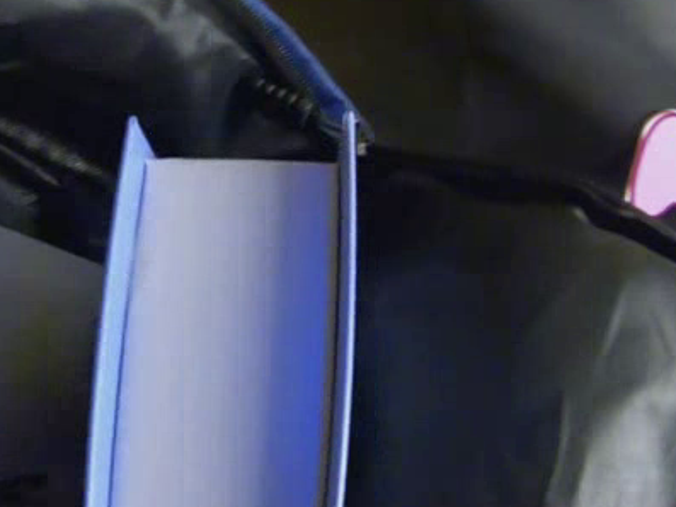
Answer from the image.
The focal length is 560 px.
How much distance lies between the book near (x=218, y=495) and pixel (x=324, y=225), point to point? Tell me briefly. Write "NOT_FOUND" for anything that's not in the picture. Roughly 6.2 cm.
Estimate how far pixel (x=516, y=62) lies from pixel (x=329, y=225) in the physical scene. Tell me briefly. Straight line: 36.1 cm.
